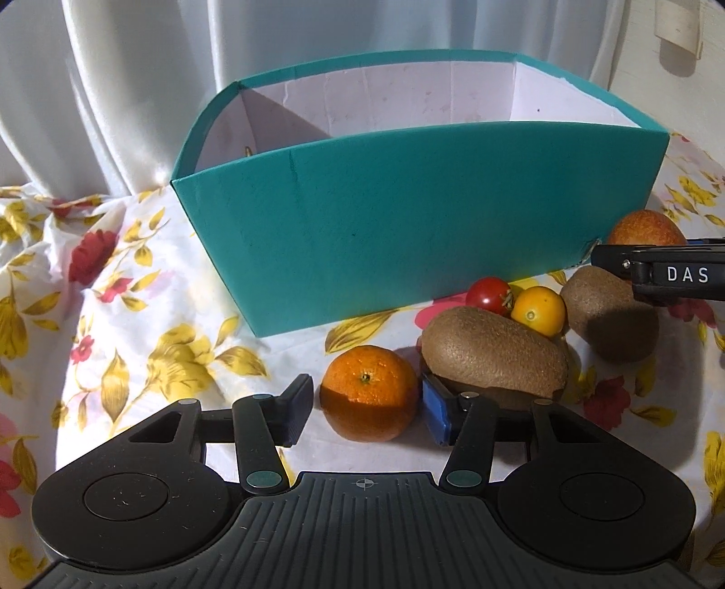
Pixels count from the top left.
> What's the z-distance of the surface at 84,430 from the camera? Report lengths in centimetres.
16.0 centimetres
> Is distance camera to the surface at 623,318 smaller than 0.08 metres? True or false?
false
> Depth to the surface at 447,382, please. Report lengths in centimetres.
14.4 centimetres
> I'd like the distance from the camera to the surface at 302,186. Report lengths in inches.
5.0 inches
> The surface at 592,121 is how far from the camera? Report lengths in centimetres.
20.5 centimetres
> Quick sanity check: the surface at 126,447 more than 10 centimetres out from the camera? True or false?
false
